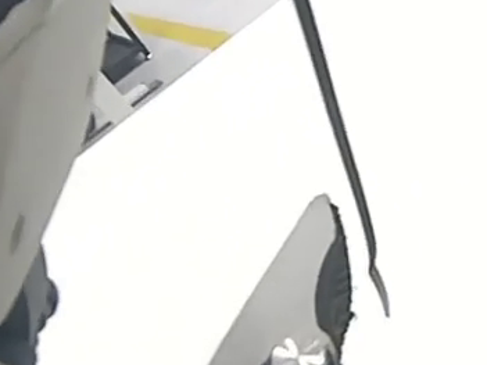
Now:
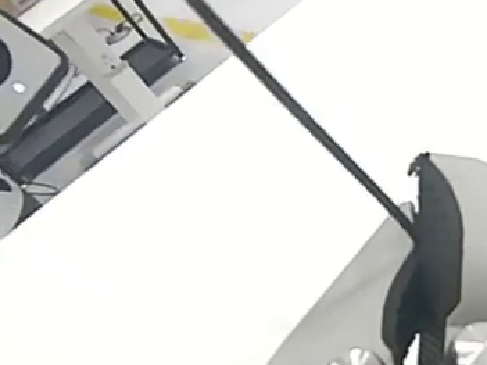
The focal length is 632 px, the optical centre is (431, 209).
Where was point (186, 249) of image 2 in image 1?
[160, 256]
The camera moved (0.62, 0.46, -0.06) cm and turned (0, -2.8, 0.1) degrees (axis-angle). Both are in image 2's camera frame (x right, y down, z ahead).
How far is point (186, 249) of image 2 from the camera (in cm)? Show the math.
Match in image 1: (160, 256)
Lens distortion: small
With the camera's turn undone = (160, 256) rotated by (0, 2.8, -0.1) degrees = (196, 256)
Disparity in x = 196 − 186 = 10 px
Pixels from centre = 196 − 431 = -235 px
Depth = (focal length × move right − pixels from centre × move ahead) / disparity = (632 × 0.62 − (-235) × (-0.06)) / 10 = (391.84 − 14.1) / 10 = 377.74 / 10 = 37.8 cm
